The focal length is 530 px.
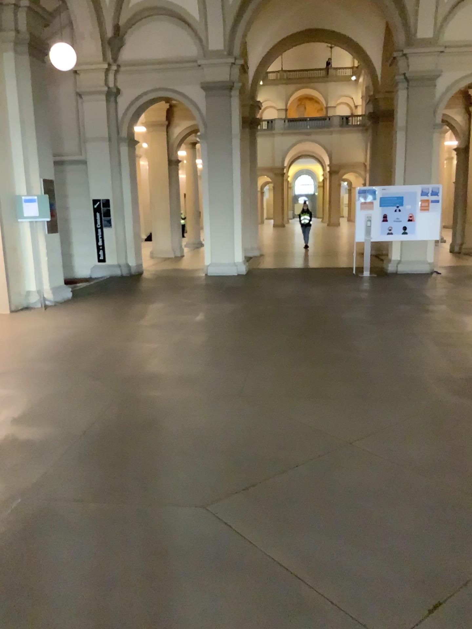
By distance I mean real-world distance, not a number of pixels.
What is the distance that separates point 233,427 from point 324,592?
1672 millimetres

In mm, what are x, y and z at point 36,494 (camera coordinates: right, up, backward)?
(-1084, -1019, -2875)

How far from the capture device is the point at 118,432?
3648mm

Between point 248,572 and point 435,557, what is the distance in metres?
0.83

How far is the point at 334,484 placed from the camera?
293 centimetres

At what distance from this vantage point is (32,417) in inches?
155

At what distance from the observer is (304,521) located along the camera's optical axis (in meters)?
2.58

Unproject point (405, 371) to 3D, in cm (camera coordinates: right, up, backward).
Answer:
(157, -58, -484)

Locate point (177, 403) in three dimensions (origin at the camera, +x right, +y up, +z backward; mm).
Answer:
(-462, -760, -4184)

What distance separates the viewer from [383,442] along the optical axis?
3.44 m

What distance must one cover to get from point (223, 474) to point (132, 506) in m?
0.57

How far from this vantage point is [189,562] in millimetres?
2297

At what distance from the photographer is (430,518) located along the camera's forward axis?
260cm

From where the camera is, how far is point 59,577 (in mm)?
2223

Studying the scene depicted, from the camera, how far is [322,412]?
3.94 metres

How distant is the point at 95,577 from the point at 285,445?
154cm
